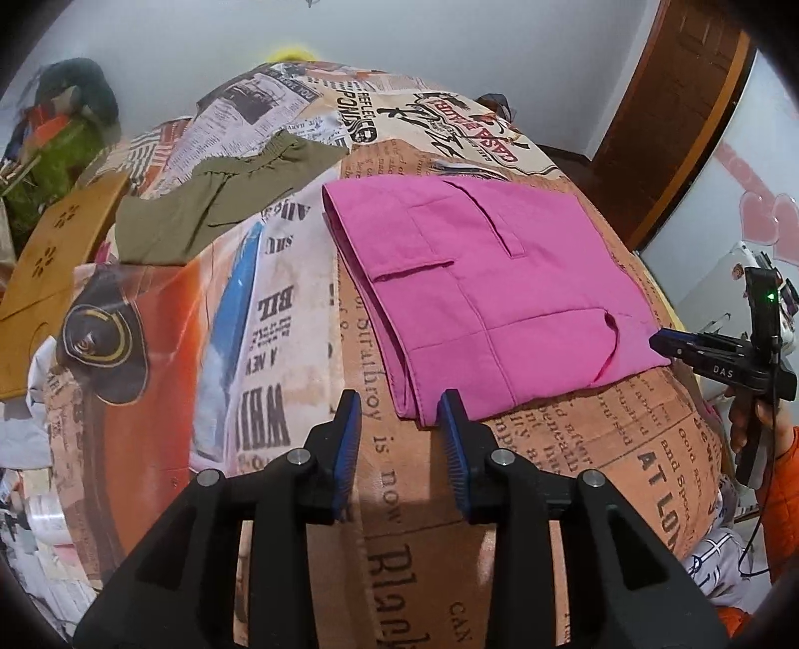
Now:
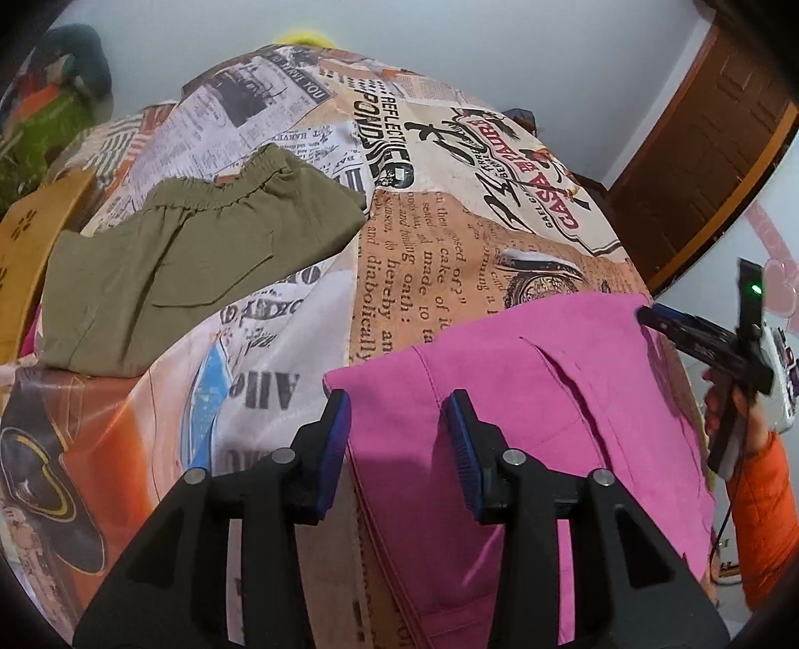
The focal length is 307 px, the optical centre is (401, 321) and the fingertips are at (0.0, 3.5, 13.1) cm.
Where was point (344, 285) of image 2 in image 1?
[333, 176]
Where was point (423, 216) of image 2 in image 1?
[383, 151]
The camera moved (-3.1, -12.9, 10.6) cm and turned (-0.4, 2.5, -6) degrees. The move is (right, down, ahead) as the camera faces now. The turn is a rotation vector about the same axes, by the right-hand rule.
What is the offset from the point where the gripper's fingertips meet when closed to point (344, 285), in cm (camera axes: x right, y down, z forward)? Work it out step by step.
In image 1: (333, 176)
Lens distortion: too large to triangulate
Depth ≈ 15.2 cm
Right of the camera = (x - centre x) · depth / focal length = (344 - 401) · 15.2 / 307 = -2.8 cm
Down from the camera = (y - centre y) · depth / focal length = (285 - 321) · 15.2 / 307 = -1.8 cm
Offset = (right, down, depth) - fingertips = (-2.8, -1.8, 15.2) - (0.0, 3.5, 13.1) = (-2.8, -5.3, 2.1) cm
Between the fingers? no
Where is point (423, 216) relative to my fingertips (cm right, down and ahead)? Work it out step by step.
In image 1: (383, 151)
Lens distortion: too large to triangulate
Depth ≈ 20.7 cm
Right of the camera ≈ 1.6 cm
Down from the camera ≈ -7.4 cm
Offset = (right, down, depth) - fingertips = (1.6, -7.4, 20.7) - (0.0, 3.5, 13.1) = (1.6, -10.9, 7.6) cm
Between the fingers? no
